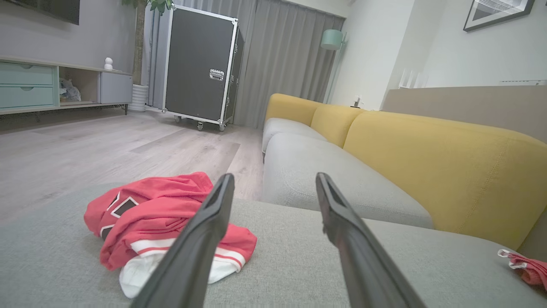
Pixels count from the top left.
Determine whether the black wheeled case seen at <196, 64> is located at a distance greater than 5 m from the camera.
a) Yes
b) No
b
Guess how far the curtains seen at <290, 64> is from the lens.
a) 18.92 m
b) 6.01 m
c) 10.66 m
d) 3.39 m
d
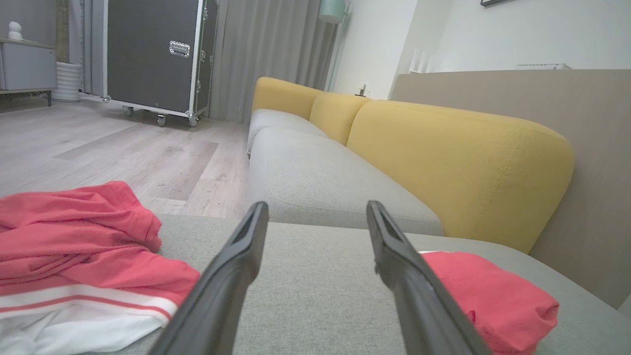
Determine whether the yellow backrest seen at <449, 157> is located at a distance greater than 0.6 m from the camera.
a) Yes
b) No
a
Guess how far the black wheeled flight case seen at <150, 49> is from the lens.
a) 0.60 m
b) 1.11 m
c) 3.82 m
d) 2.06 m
d
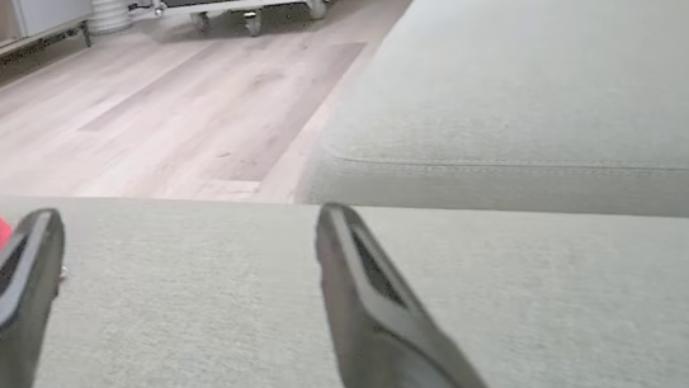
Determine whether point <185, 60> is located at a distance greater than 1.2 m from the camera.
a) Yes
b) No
a
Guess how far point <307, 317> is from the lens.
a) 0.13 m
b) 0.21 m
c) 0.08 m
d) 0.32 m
d
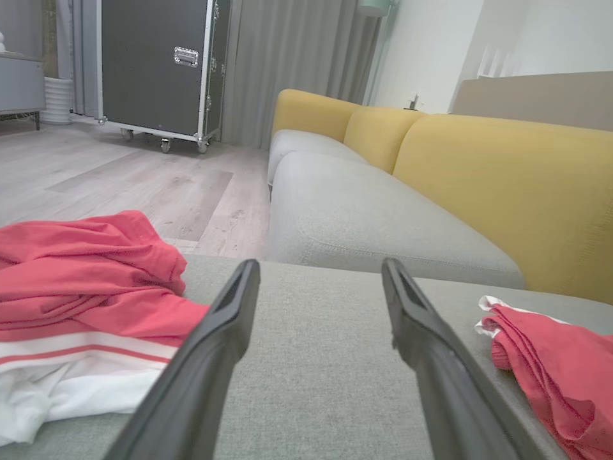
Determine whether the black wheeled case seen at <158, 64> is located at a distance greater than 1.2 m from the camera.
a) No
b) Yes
b
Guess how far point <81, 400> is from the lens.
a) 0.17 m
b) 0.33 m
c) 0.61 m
a
